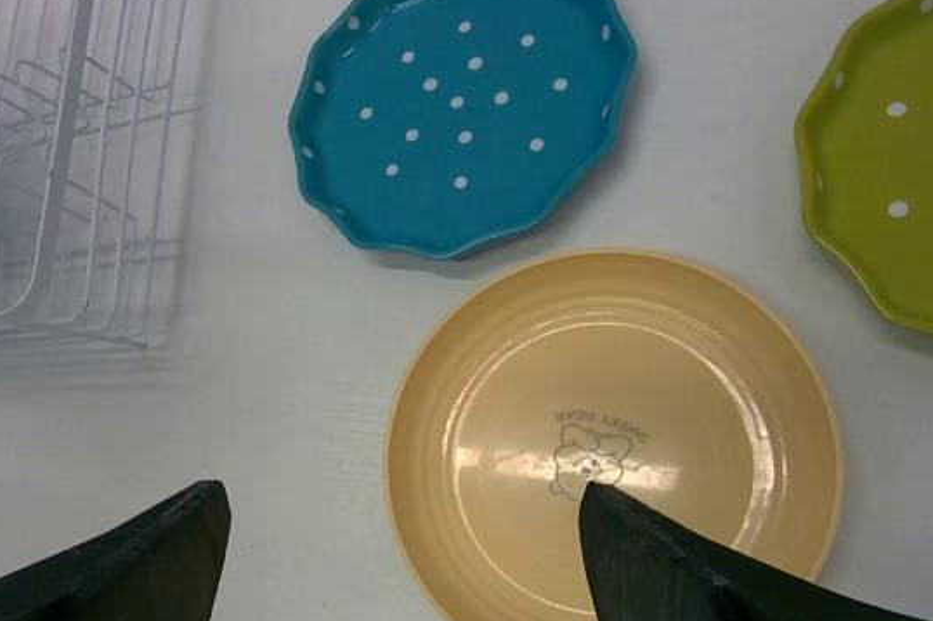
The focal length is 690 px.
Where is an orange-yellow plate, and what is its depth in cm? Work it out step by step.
Position in the image: (626, 370)
Endpoints: (408, 561), (802, 350)
Apparent size = sqrt((802 - 408)**2 + (561 - 350)**2) = 447 px
Physical size ~ 19.7 cm
Depth = focal length * physical size / apparent size = 690 * 19.7 / 447 = 30.4 cm
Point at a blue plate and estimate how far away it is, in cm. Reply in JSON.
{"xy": [453, 110], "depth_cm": 38.6}
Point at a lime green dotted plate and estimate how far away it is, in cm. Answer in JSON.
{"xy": [878, 130], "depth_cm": 30.5}
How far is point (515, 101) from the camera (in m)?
0.37
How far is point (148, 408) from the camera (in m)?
0.43
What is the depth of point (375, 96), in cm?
40.6
